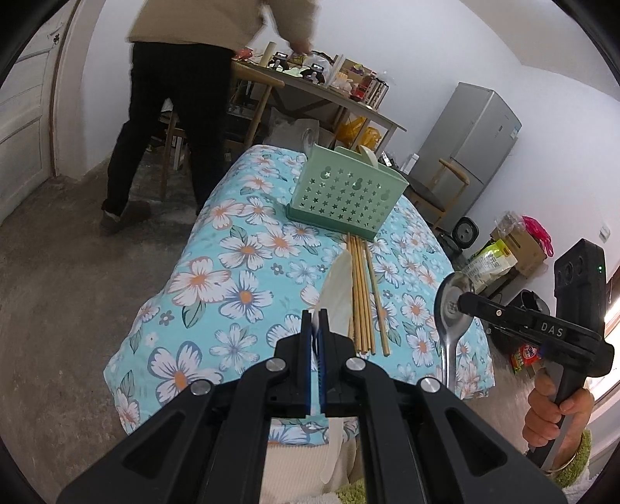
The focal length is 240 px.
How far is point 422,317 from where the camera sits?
1.205 ft

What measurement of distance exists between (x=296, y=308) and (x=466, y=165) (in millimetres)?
2366

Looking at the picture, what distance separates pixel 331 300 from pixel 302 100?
2147mm

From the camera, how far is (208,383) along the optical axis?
0.220ft

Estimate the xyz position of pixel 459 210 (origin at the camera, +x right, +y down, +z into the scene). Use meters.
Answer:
(1.628, -0.558, 2.185)

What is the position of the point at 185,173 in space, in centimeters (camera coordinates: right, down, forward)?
(-74.8, -53.0, 122.6)

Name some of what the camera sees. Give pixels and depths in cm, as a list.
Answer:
- cluttered wooden table [321, 89]: 94.1 cm
- cream rice paddle [337, 287]: 14.2 cm
- green star-holed utensil basket [348, 194]: 40.0 cm
- fridge [469, 132]: 157.5 cm

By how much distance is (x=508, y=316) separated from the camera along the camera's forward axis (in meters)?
0.142

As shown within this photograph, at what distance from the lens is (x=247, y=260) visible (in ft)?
0.982

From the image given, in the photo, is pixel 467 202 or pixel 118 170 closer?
pixel 118 170

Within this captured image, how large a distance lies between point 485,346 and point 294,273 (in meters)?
0.439

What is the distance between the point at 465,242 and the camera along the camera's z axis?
1785mm

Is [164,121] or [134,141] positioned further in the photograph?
[164,121]

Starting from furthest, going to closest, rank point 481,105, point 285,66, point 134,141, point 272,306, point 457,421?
point 481,105 → point 285,66 → point 134,141 → point 272,306 → point 457,421

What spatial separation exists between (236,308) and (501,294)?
2263 millimetres

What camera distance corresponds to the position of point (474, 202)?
2.119m

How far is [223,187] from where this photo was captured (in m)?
0.415

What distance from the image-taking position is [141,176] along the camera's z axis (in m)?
1.051
